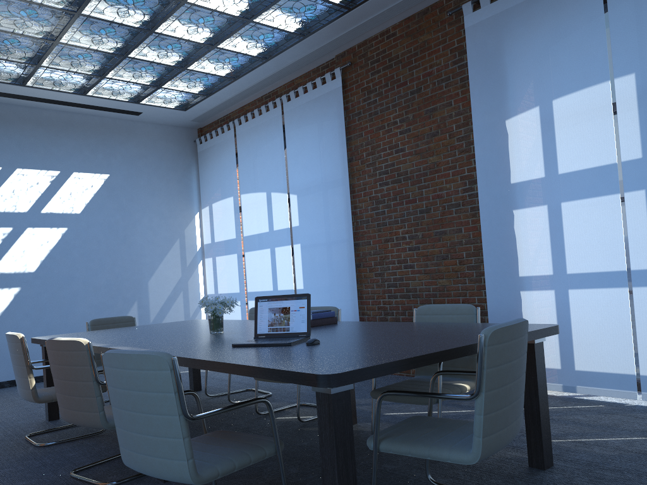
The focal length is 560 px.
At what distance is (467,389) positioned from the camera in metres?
3.77

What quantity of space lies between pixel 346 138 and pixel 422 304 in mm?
2326

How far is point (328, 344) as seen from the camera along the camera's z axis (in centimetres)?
308

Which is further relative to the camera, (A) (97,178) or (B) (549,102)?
(A) (97,178)

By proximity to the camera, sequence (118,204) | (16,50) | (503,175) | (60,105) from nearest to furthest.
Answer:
(503,175) → (16,50) → (60,105) → (118,204)

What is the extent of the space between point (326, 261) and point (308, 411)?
8.64 ft

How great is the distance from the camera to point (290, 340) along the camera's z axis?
327cm

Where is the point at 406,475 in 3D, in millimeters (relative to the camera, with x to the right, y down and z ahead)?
(483, 1223, 3252)

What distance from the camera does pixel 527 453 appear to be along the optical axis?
324cm

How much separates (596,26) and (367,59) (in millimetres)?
2751

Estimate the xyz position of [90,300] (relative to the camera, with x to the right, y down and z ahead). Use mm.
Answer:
(-3552, 551, 8541)

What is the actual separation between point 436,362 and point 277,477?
1.45 metres

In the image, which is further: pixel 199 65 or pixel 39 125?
pixel 39 125

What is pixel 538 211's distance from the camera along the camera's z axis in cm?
503

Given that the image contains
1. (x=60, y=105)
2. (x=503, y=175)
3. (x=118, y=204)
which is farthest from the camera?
(x=118, y=204)

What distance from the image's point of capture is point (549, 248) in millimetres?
4964

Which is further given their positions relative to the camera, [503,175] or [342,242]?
[342,242]

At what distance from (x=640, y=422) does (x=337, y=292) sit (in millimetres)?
3877

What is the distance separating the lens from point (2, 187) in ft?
25.8

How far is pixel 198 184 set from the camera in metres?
9.87

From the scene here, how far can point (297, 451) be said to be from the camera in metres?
3.85

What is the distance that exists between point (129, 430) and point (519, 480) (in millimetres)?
2057

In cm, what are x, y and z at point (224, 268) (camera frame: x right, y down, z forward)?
(-163, 5, 924)
